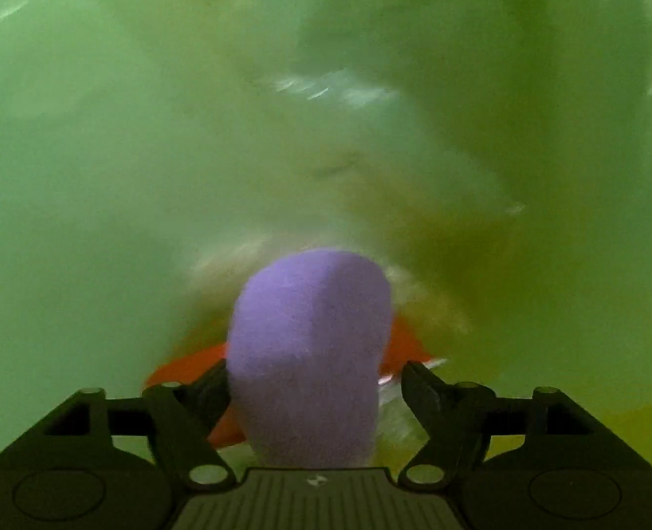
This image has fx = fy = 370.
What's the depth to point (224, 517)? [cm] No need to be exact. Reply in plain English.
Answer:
Point (224, 517) sits about 4cm away.
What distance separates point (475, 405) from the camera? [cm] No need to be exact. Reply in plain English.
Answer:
Estimated at 8cm.
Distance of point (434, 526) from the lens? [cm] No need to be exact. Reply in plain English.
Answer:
Roughly 4cm.
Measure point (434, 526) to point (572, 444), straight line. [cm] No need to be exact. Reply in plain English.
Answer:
Around 4cm.
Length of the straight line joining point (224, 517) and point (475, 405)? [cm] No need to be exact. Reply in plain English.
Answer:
Close to 7cm.
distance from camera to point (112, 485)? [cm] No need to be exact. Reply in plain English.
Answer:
Somewhere near 5cm.
